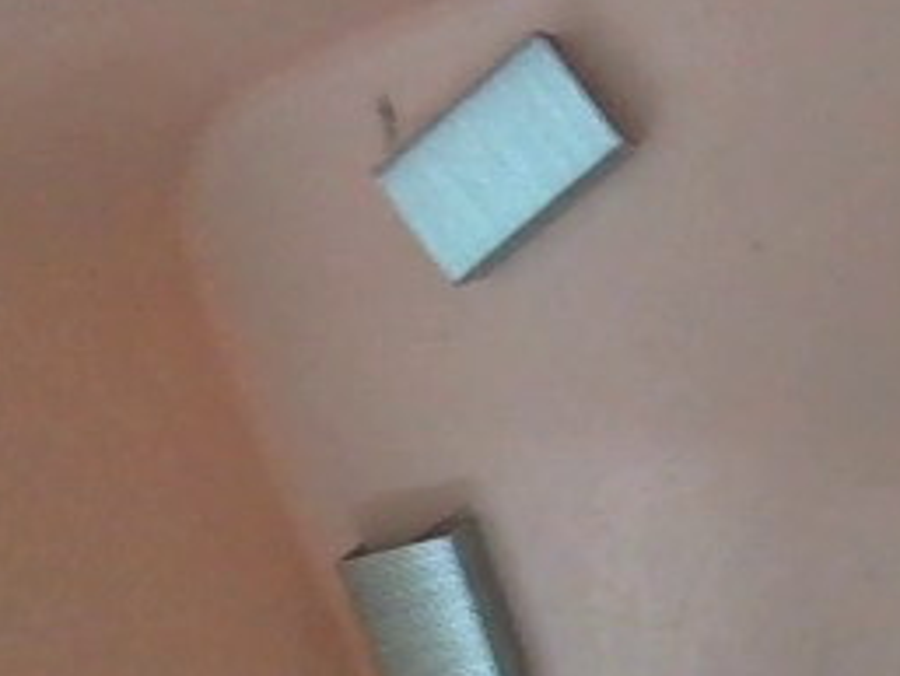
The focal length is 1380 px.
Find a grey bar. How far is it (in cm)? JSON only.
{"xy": [432, 607], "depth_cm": 13.0}
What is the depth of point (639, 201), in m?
0.122
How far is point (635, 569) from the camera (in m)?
0.131
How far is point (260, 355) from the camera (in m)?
0.132
